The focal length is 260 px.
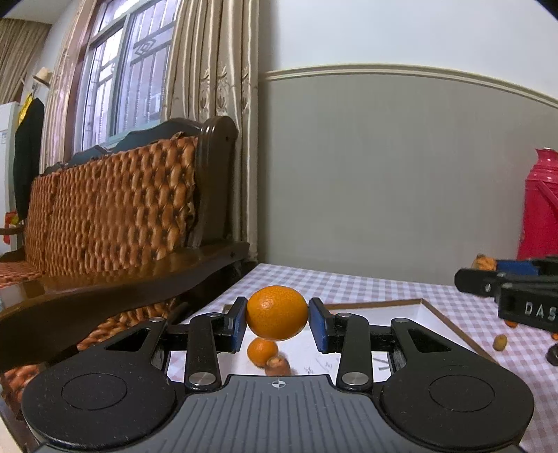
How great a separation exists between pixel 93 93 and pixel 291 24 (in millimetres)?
1567

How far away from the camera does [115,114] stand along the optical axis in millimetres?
1063

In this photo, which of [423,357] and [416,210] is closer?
[423,357]

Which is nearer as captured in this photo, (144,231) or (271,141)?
(144,231)

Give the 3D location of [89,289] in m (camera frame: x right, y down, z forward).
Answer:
(-0.232, 0.060, 0.254)

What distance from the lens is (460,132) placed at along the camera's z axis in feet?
1.607

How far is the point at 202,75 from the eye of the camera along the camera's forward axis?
630mm

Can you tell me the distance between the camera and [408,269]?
608 mm

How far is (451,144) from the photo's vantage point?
50.7 centimetres

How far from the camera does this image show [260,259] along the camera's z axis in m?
0.761

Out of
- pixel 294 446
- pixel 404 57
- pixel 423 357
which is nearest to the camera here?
pixel 294 446

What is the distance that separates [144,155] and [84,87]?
1.368 meters

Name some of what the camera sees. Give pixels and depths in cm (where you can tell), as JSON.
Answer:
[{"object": "woven cushion", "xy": [115, 216], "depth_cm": 65.9}, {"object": "shallow white box", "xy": [432, 322], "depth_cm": 34.0}, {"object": "checked tablecloth", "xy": [366, 289], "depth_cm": 53.8}, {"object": "bright orange tangerine", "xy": [277, 312], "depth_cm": 12.7}, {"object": "red thermos", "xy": [541, 206]}, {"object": "brown wrinkled fruit", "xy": [277, 366], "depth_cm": 26.1}]

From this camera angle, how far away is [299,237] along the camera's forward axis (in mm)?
705

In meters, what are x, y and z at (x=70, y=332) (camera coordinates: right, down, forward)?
(-0.246, 0.108, 0.219)

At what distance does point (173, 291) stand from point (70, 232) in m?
0.731

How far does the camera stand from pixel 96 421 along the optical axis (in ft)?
0.118

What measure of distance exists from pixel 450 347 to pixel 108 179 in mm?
919
